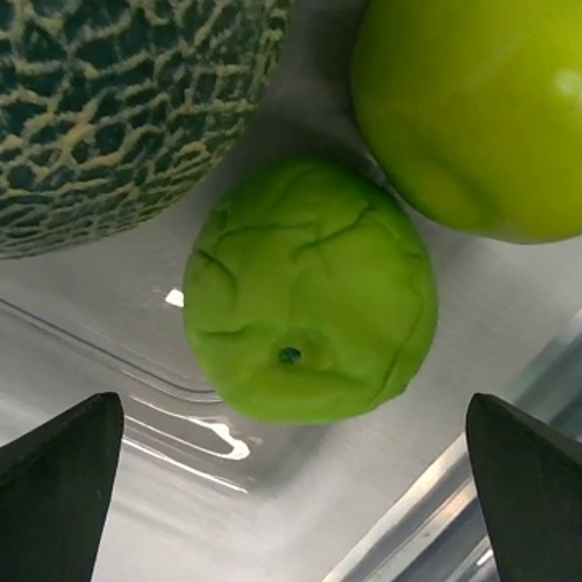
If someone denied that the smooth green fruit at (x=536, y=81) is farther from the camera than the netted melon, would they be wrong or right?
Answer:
Wrong
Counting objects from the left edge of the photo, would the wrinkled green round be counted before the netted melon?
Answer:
No
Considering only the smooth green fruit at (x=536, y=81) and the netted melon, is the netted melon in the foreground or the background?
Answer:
The foreground
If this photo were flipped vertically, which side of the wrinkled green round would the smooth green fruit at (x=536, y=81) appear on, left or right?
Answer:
Right
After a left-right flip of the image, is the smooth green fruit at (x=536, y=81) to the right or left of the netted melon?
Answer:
Left
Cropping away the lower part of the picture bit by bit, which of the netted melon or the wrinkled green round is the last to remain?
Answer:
The netted melon
